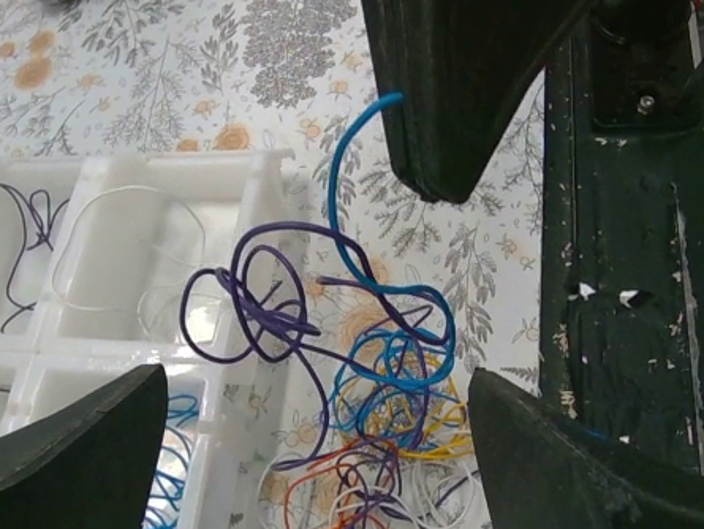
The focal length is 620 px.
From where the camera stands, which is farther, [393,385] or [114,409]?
[393,385]

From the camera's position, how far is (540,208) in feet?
1.42

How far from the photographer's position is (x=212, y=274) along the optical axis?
17.51 inches

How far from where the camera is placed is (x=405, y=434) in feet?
1.24

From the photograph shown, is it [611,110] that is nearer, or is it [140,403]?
[140,403]

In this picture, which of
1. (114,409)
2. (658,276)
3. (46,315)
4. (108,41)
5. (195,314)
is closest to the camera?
(114,409)

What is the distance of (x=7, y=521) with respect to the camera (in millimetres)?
70

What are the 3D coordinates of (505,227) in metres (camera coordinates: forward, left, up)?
(0.433, -0.105, 0.025)

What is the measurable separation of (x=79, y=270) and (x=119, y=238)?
0.05 meters

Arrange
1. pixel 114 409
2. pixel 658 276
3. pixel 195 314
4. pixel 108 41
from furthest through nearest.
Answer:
pixel 108 41, pixel 195 314, pixel 658 276, pixel 114 409

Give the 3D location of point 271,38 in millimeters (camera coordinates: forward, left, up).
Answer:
(558, 72, 198)

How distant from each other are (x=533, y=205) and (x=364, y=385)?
0.17 metres

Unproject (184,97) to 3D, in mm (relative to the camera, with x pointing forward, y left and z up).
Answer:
(543, 146, 145)

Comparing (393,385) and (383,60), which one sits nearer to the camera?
(383,60)

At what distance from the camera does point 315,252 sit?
17.66 inches

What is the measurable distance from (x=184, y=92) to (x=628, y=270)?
1.265ft

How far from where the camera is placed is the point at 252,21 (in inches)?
22.54

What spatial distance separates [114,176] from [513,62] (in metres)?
0.35

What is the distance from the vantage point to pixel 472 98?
4.80 inches

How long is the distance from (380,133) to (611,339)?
8.88 inches

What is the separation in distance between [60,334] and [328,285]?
6.93 inches

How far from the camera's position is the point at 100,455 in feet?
0.33

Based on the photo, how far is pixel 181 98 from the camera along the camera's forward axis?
543mm
